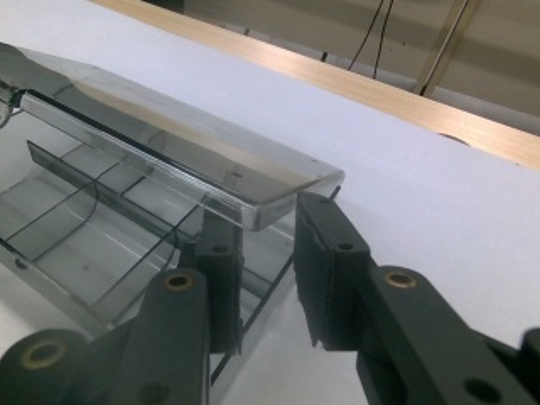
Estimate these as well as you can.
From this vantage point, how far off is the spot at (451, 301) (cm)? 20.9 cm
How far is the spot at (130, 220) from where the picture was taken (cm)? 20.3 cm
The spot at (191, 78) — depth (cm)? 34.0 cm
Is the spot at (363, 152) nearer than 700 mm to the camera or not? yep
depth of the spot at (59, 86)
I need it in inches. 5.6 in
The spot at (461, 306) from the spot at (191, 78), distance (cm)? 28.1 cm
